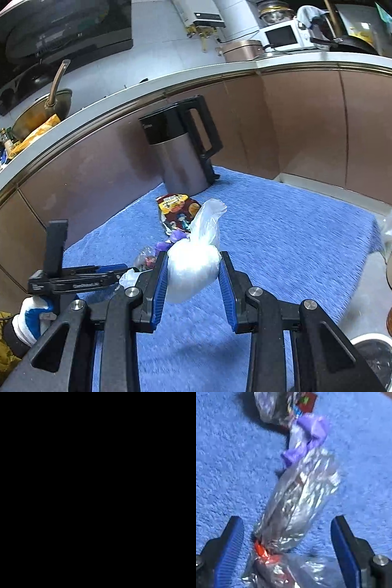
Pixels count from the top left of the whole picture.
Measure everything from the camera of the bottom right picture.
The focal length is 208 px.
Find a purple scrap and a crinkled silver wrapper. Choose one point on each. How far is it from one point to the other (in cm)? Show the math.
Purple scrap: pixel (311, 435), depth ≈ 17.9 cm
Crinkled silver wrapper: pixel (301, 495), depth ≈ 12.6 cm
Offset across the image ≈ 4.7 cm
Depth offset = 17.9 - 12.6 = 5.3 cm
Distance = √(offset across the image² + depth offset²) = √(4.7² + 5.3²) = 7.1 cm
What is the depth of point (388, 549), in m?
0.17
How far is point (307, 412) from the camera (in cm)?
24.2
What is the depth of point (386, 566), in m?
0.07
